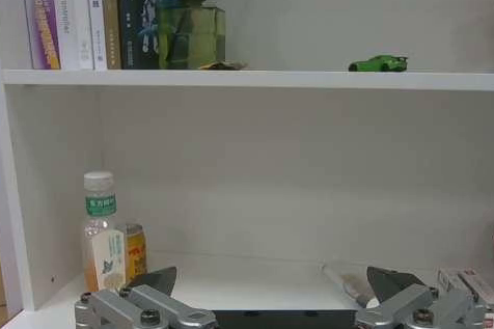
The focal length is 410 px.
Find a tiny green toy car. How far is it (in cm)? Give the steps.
Pixel: (385, 61)
Opposite edges: (353, 62), (406, 64)
Size in the image = sqrt((406 - 353)^2 + (64 - 62)^2) = 53 px
Real size ≈ 7.2 cm
Depth = focal length * real size / size in the image = 410 * 7.2 / 53 = 55.7 cm
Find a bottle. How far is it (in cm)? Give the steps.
Pixel: (103, 243)
Opposite edges: (83, 231), (121, 231)
Size in the image = 121 - 83 = 38 px
Real size ≈ 5.3 cm
Depth = focal length * real size / size in the image = 410 * 5.3 / 38 = 57.2 cm
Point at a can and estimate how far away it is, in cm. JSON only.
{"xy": [136, 240], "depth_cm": 66.7}
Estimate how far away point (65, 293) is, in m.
0.652
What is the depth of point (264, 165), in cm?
74.0
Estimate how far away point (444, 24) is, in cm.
64.3
